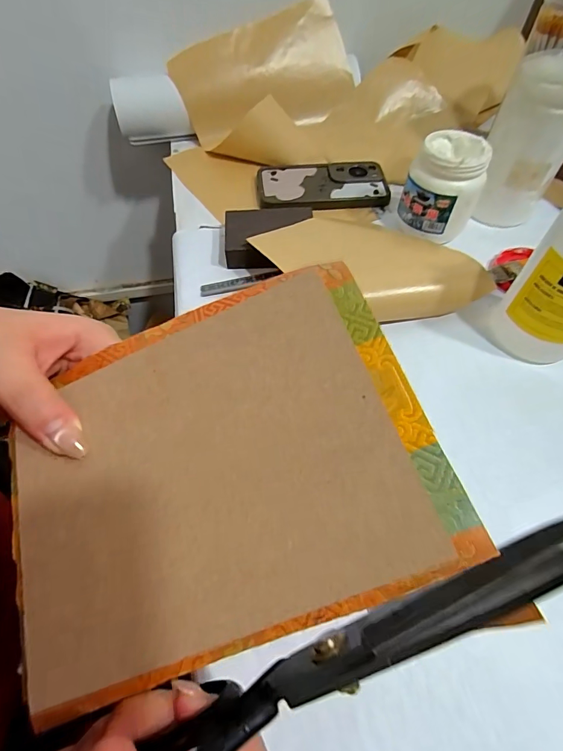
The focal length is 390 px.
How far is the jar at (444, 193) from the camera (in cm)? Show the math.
Edge pixels: (464, 131), (424, 238)
Physical span across the line of sight ≈ 12.2 cm
Span in the image = √((464 - 424)² + (238 - 131)²) = 114 px
Distance from the camera = focal length × physical span / span in the image = 390 × 12.2 / 114 = 41.7 cm
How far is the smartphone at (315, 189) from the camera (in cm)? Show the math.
Edge pixels: (256, 187), (388, 184)
Physical span across the line of sight ≈ 16.5 cm
Span in the image = √((388 - 256)² + (187 - 184)²) = 132 px
Distance from the camera = focal length × physical span / span in the image = 390 × 16.5 / 132 = 48.8 cm
